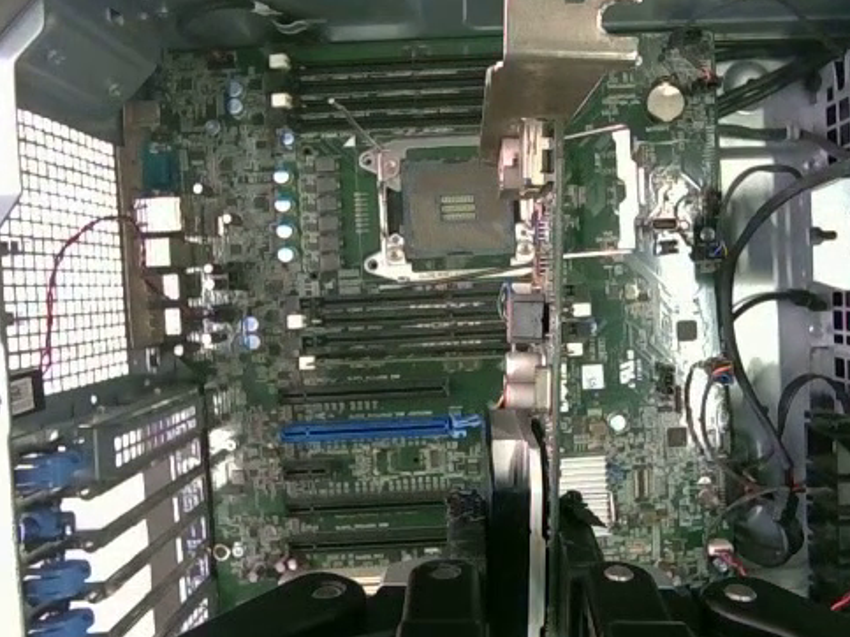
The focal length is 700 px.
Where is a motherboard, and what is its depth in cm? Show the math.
Position in the image: (345, 292)
Opposite edges: (159, 330), (711, 299)
Apparent size = √((711 − 159)² + (330 − 299)²) = 553 px
True size ≈ 29.2 cm
Distance from the camera = focal length × true size / apparent size = 700 × 29.2 / 553 = 37.0 cm
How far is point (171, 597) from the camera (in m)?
0.33
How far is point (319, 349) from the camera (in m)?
0.37
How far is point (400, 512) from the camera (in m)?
0.38
